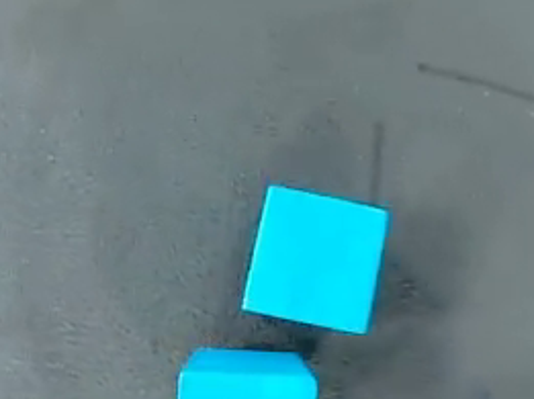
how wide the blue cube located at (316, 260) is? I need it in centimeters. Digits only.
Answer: 2.9
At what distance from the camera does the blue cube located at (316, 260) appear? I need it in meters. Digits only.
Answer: 0.099
